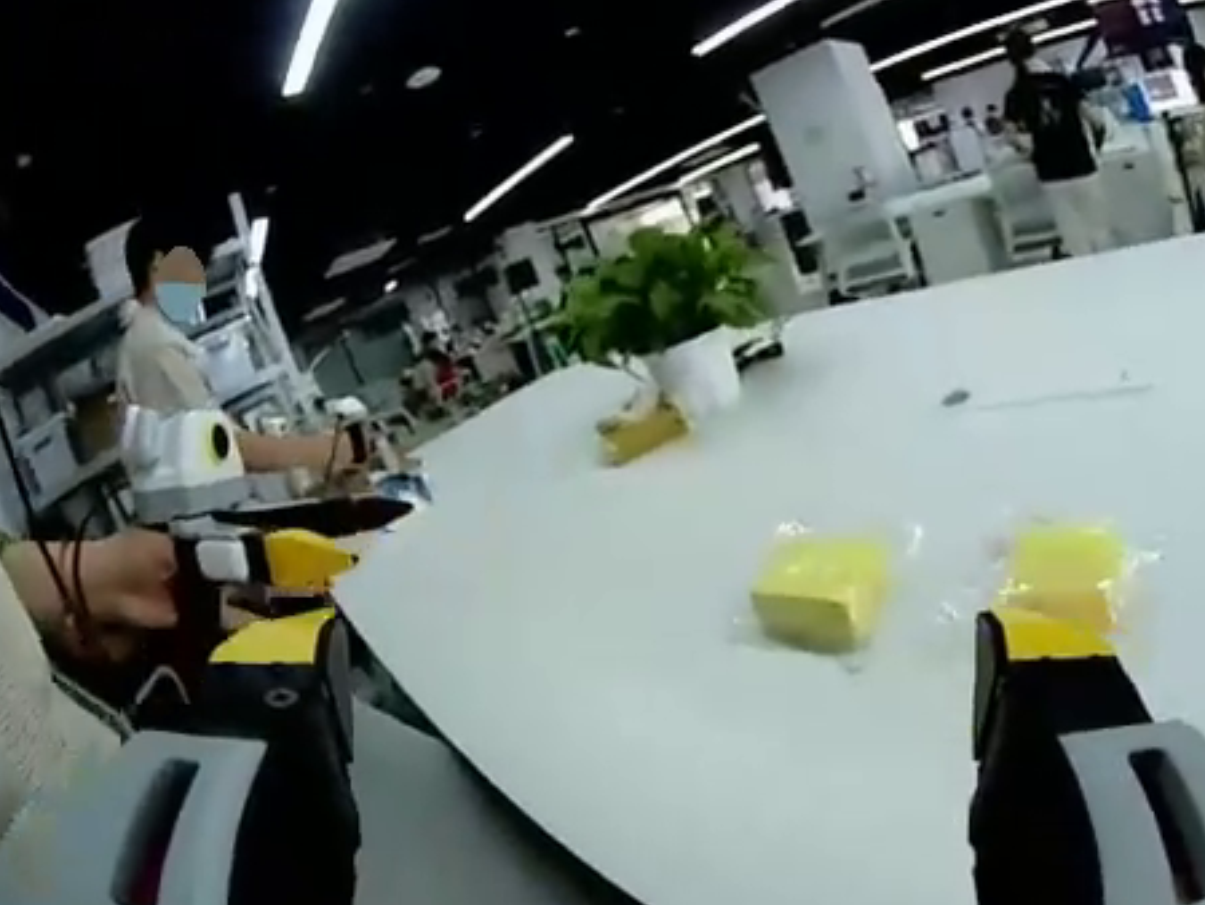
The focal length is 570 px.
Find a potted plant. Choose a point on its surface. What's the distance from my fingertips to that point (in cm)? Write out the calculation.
Where the fingertips would meet: at (707, 603), depth ≈ 12.8 cm
Potted plant: at (660, 303), depth ≈ 83.0 cm
Ahead = object depth - fingertip depth = 83.0 - 12.8 = 70.2 cm
Right of the fingertips ≈ -1.3 cm
Down from the fingertips ≈ -15.7 cm
Distance = sqrt(ahead^2 + right^2 + down^2) = sqrt(70.2^2 + (-1.3)^2 + (-15.7)^2) = 71.9 cm
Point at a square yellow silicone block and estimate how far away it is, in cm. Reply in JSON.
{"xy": [820, 595], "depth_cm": 34.3}
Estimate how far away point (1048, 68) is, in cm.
192.5
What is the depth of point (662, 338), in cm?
90.0
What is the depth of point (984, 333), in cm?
75.7
